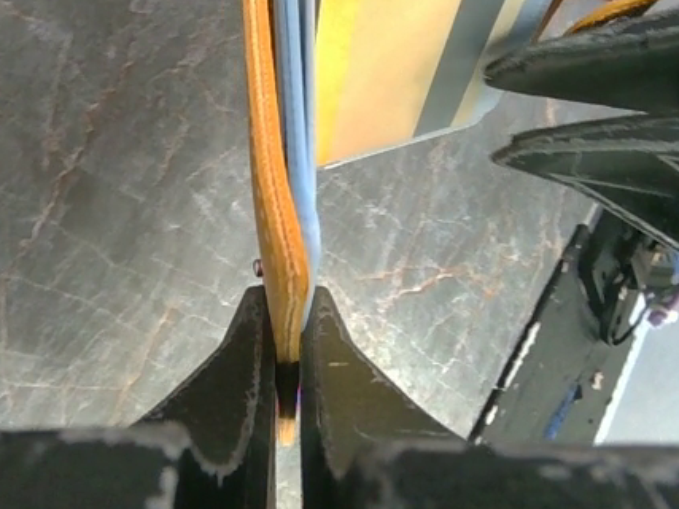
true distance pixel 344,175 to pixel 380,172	2.2 centimetres.
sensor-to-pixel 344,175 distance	25.6 centimetres.
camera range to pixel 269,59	10.5 centimetres.
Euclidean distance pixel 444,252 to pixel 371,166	6.3 centimetres.
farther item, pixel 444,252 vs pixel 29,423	Pixel 444,252.
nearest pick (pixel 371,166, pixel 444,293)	Pixel 371,166.
